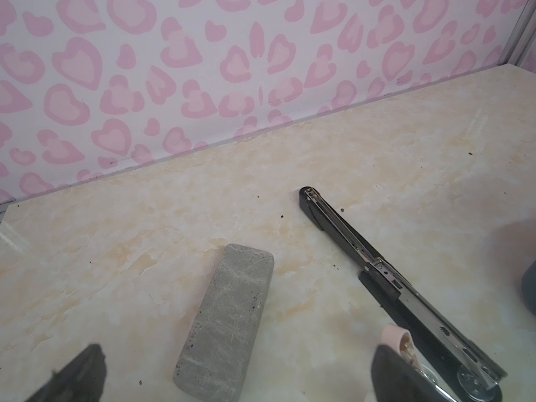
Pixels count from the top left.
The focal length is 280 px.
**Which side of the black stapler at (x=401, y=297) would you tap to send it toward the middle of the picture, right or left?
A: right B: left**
A

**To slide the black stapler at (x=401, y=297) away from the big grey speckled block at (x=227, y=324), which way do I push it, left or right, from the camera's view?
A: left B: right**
B

